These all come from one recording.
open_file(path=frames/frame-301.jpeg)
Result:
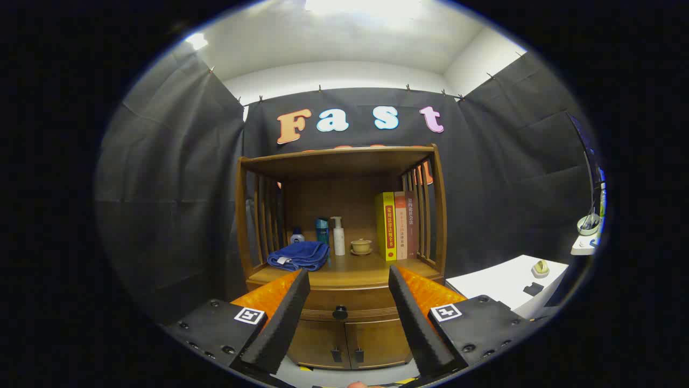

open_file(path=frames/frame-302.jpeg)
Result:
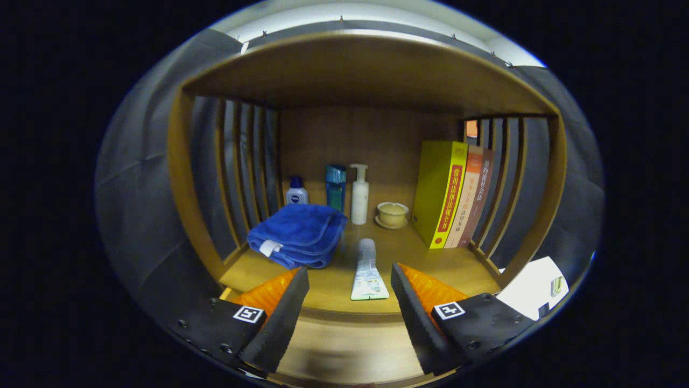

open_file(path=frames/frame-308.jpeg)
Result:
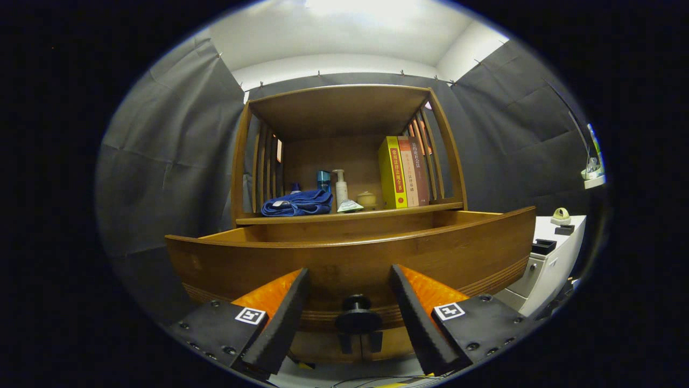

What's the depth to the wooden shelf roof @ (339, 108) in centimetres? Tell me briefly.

I'd estimate 42.7 centimetres.

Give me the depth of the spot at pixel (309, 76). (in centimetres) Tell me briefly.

Maybe 125.9 centimetres.

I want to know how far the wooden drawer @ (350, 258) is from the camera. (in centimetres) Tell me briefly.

I'd estimate 14.8 centimetres.

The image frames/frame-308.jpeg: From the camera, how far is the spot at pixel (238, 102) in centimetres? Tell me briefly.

Depth: 107.2 centimetres.

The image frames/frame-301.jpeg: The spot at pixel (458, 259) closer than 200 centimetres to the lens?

yes

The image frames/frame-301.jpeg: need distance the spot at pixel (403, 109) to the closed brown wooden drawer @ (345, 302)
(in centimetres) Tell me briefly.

Approximately 167.1 centimetres.

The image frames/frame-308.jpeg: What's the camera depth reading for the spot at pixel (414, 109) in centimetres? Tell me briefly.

Estimated at 44.2 centimetres.

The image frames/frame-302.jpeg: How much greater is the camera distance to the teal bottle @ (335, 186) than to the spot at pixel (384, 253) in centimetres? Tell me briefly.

Looks like 10.2 centimetres.

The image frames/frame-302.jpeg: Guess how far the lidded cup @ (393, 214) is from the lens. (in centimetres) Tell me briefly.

It's 45.4 centimetres away.

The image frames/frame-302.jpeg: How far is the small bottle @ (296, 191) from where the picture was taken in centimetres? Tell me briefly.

Close to 49.8 centimetres.

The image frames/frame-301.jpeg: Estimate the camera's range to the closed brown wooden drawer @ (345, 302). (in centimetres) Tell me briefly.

It's 40.6 centimetres away.

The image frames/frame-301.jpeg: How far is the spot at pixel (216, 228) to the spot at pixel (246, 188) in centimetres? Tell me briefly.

Close to 62.7 centimetres.

